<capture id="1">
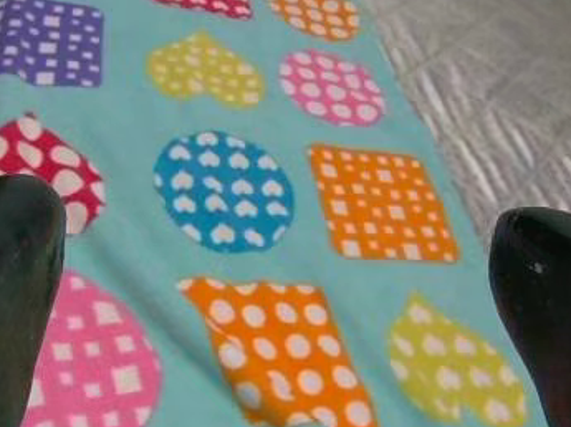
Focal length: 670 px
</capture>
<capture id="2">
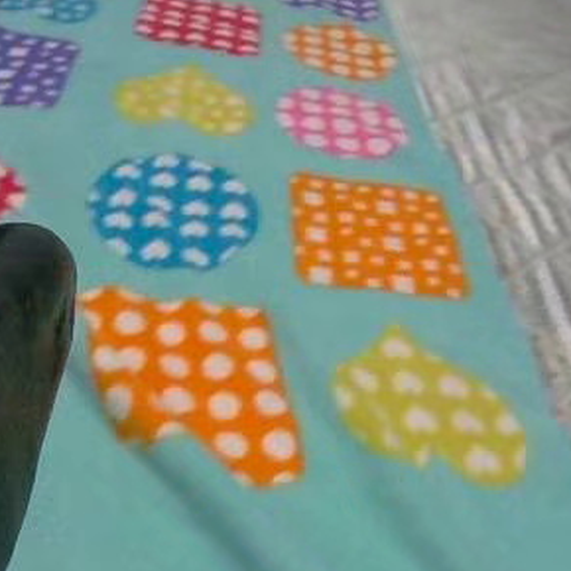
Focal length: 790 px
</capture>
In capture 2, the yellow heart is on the right.
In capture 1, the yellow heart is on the right.
